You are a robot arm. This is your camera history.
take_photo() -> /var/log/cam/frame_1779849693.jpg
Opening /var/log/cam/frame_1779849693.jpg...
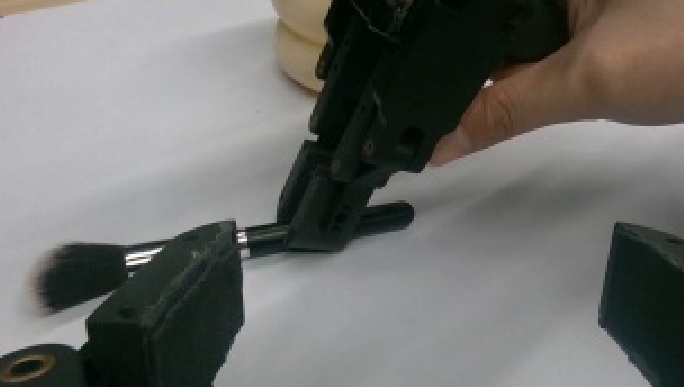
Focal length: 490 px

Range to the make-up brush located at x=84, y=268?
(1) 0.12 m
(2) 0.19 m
2
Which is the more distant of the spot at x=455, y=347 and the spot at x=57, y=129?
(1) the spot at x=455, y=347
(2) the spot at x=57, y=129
2
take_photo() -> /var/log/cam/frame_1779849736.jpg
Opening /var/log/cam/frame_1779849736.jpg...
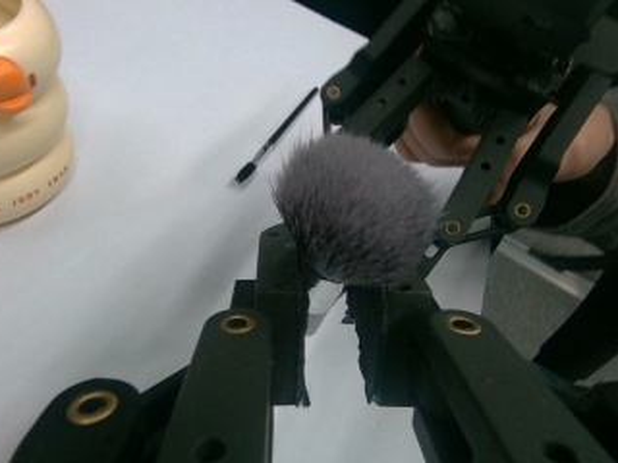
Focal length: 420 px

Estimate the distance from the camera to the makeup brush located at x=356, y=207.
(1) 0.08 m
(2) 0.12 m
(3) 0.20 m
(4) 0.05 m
1
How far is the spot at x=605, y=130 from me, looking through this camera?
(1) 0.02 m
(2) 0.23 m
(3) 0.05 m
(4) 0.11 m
2
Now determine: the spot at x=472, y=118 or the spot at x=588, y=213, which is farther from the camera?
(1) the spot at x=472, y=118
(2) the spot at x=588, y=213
2
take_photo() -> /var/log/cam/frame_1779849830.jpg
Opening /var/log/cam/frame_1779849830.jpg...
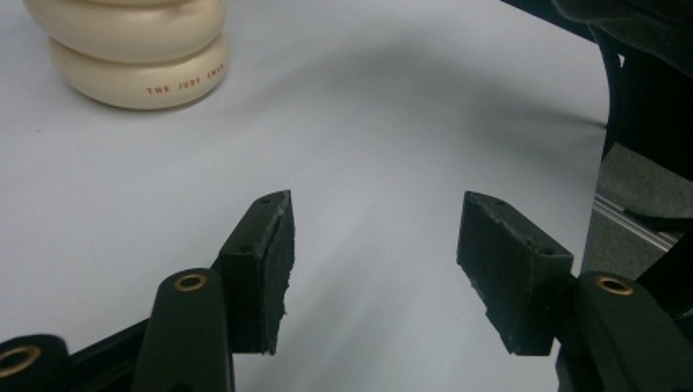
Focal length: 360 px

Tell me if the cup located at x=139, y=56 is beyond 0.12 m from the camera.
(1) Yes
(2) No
1
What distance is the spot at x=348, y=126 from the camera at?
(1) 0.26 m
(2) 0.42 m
1
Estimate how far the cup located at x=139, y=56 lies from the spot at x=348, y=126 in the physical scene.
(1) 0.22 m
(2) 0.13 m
2
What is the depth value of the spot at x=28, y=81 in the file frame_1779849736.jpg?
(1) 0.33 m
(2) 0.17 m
2
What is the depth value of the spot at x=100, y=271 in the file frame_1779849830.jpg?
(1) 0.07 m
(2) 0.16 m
2
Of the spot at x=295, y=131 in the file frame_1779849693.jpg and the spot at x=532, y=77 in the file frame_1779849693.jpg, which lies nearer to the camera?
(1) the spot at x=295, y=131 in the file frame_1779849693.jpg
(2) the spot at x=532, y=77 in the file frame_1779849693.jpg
2
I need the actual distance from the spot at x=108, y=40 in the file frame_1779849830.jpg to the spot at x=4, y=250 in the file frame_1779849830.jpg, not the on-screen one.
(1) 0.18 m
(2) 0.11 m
2
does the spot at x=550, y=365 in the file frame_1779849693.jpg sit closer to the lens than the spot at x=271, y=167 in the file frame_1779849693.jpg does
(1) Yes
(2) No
1
